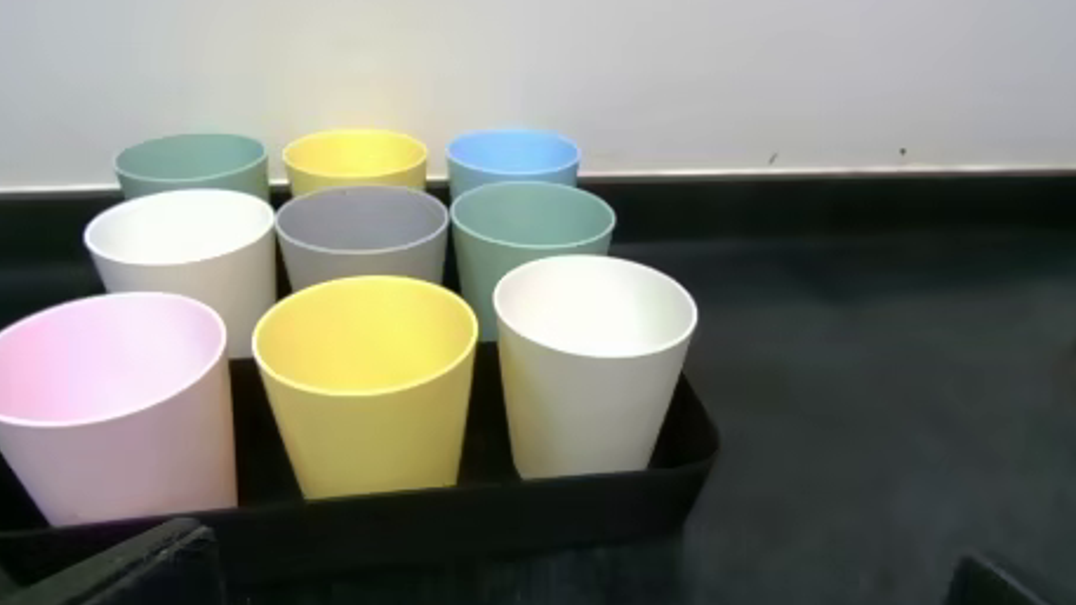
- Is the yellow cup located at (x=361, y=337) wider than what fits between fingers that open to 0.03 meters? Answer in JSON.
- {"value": true}
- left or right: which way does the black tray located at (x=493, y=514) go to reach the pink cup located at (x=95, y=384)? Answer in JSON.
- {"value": "left"}
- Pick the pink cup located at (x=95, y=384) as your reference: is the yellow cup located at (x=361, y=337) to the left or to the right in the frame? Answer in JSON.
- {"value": "right"}
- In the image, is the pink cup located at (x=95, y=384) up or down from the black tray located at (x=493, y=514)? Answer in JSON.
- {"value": "up"}
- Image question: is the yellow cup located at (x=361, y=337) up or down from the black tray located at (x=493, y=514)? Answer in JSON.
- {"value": "up"}
